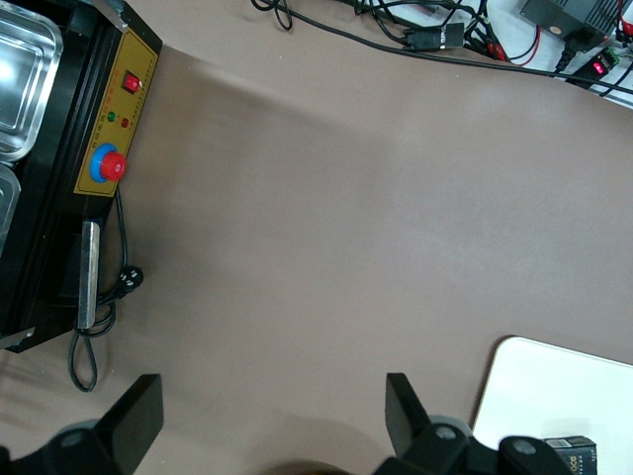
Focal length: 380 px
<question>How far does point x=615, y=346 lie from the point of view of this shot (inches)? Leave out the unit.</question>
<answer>24</answer>
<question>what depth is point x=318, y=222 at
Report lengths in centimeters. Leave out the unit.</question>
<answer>58</answer>
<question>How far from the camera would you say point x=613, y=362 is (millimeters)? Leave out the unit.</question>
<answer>602</answer>
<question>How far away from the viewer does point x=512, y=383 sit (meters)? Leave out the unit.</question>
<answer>0.60</answer>
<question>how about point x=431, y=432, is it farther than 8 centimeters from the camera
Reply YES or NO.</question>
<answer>YES</answer>
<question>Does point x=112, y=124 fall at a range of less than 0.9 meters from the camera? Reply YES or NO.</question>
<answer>YES</answer>
